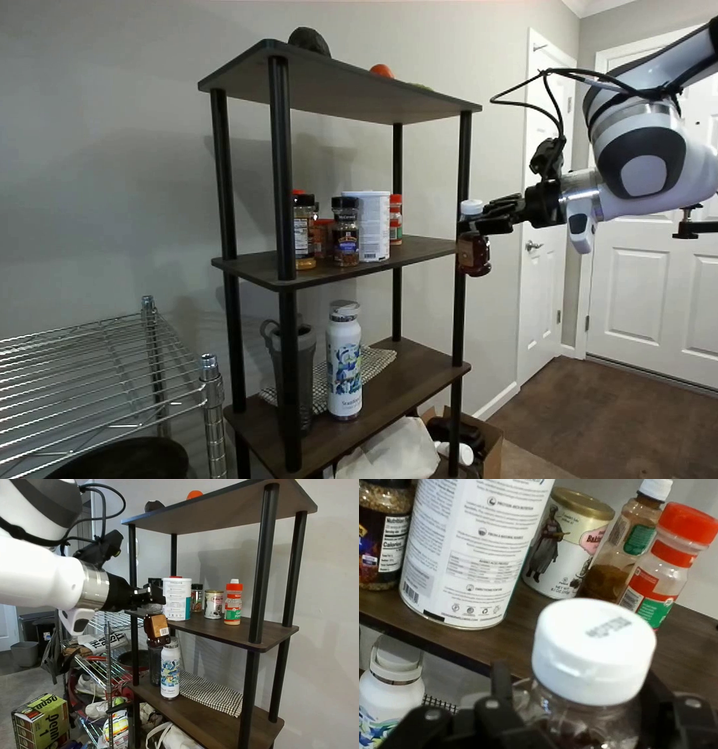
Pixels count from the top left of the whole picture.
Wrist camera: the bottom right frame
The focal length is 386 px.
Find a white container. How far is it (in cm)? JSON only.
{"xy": [479, 536], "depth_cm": 27.7}
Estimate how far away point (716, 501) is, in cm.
56.1
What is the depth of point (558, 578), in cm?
41.4
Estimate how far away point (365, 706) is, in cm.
44.6
